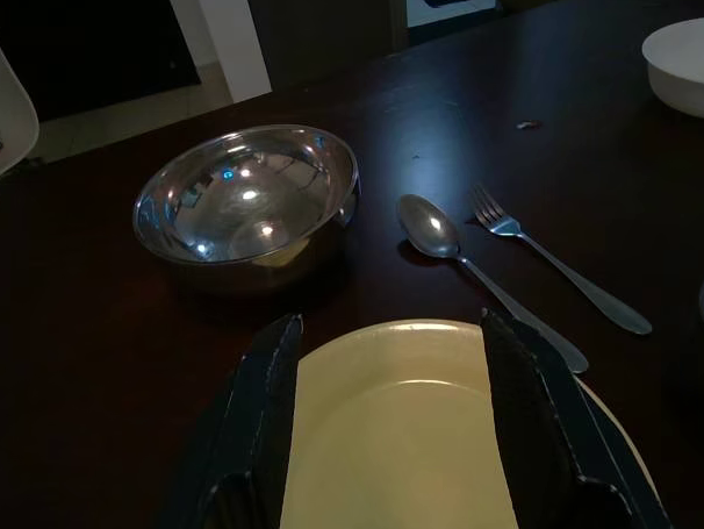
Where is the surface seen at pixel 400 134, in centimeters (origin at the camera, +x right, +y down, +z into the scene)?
(4.7, -12.7, 46.4)

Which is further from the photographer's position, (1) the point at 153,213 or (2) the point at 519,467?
(1) the point at 153,213

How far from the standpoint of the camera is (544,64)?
518mm

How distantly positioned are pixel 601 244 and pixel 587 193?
0.056 meters

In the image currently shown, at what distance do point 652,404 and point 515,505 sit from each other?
19.7 cm

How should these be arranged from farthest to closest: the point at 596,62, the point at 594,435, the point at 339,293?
the point at 596,62 → the point at 339,293 → the point at 594,435

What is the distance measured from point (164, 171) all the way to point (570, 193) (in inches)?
12.00

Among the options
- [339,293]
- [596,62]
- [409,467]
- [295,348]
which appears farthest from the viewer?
[596,62]

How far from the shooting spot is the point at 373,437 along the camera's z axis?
243 mm

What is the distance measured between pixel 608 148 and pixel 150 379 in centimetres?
39.4

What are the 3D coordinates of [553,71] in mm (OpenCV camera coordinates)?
(214, -205, 505)

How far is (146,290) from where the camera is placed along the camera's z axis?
0.355 m

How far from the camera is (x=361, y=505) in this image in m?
0.222

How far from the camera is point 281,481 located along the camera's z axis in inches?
3.19

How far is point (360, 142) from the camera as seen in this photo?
0.463 meters

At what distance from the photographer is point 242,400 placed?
0.247ft

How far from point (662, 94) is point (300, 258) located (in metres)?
0.368

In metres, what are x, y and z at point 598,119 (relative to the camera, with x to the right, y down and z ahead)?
(0.223, -0.131, 0.430)

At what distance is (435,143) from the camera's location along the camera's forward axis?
0.443m

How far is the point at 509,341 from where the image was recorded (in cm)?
9.1

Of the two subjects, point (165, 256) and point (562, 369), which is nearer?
point (562, 369)

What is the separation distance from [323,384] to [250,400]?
19.1 cm
